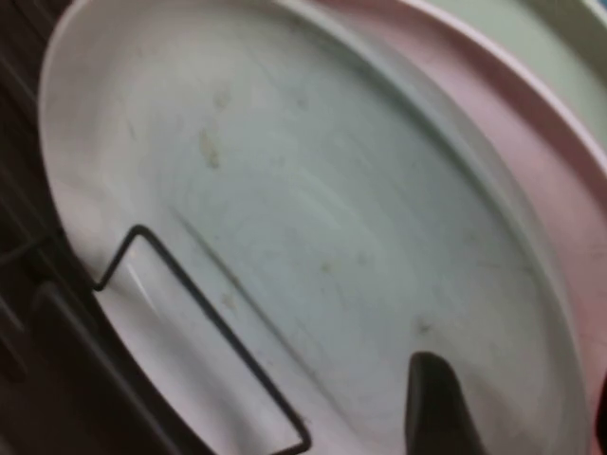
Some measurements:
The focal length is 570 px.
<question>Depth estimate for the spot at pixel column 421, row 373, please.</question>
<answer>10.2 centimeters</answer>
